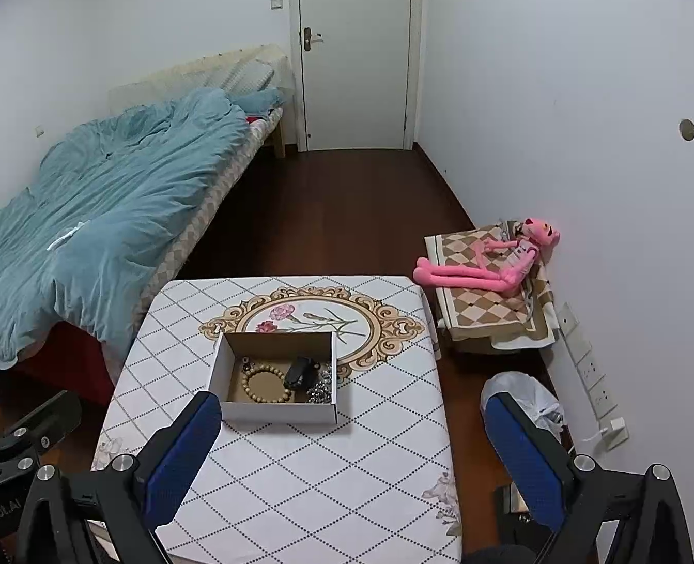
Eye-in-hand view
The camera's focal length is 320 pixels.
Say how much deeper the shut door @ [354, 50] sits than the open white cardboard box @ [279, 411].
About 151.1 centimetres.
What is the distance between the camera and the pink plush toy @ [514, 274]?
The pink plush toy @ [514, 274] sits about 82.5 centimetres away.
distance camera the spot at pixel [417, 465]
Maybe 38.0 centimetres.
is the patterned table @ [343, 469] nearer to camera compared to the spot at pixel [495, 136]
yes
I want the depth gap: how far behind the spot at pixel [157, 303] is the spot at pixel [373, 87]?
By about 150.4 centimetres.
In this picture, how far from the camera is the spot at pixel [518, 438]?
7.9 centimetres.
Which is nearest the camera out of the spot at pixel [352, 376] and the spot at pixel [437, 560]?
The spot at pixel [437, 560] is closest.
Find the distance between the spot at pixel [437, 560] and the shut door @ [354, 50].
My estimate is 263.2 centimetres.
